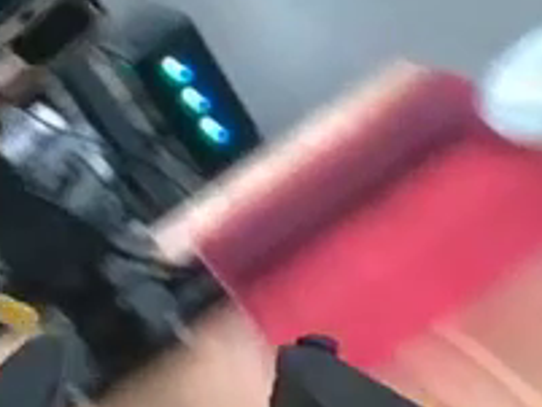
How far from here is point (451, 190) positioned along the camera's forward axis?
75.7cm

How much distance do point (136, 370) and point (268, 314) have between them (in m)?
0.13

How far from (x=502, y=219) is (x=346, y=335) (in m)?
0.13

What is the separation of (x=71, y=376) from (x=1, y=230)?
0.16m

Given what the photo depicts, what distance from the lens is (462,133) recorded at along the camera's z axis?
2.643 ft

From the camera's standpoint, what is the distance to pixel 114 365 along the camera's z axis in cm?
74.9

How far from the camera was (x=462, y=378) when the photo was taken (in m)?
0.59

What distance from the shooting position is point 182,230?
92.6 centimetres

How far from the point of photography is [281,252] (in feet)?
2.58

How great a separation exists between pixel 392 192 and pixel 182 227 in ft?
0.80

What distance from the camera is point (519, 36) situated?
279.2 centimetres

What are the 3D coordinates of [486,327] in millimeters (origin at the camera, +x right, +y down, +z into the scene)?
(138, 83, 616)

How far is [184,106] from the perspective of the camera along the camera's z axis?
2.93m

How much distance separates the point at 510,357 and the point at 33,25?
0.40 metres

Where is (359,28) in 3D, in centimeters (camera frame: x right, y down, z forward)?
(30.2, -64.2, 337.7)

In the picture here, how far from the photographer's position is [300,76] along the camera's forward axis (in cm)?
332.1

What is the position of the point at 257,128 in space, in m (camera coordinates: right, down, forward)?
(-0.064, -0.261, 3.107)
